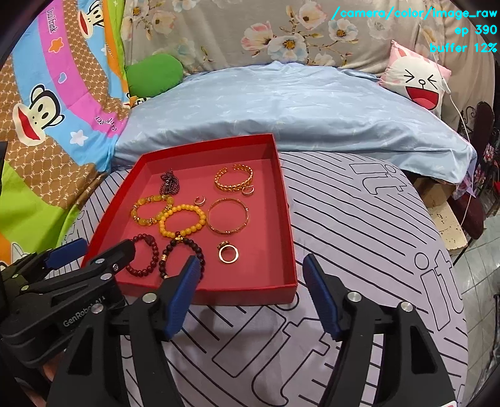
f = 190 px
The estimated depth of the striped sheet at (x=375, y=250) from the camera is 7.3 in.
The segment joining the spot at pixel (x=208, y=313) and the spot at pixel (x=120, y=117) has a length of 27.2 in.
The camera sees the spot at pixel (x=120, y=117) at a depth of 20.2 in.
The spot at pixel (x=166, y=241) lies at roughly 9.1 in from the camera.
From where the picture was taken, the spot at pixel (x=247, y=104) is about 17.6 in away.
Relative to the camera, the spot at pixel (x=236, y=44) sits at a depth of 30.6 in.
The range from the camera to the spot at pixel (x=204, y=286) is 7.3 in.
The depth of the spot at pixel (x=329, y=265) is 7.3 in.
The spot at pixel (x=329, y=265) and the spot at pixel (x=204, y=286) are 5.2 in apart.
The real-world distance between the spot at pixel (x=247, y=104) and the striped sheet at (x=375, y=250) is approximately 17.3 in.
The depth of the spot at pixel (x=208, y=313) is 6.6 in.
